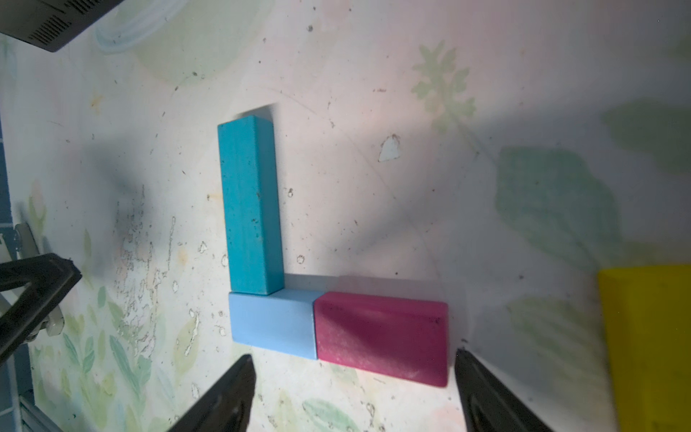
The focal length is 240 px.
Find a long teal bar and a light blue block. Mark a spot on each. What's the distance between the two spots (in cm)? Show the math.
Long teal bar: at (250, 205), depth ≈ 12.8 cm
Light blue block: at (273, 323), depth ≈ 12.8 cm
Difference across the image ≈ 5.9 cm
Depth difference = 12.8 − 12.8 = 0.0 cm
Distance = √(difference across the image² + depth difference²) = √(5.9² + 0.0²) = 5.9 cm
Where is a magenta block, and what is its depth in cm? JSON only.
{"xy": [381, 336], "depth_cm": 10.3}
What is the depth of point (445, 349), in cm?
9.3
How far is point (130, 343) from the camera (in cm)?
22.8
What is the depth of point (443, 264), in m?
0.104
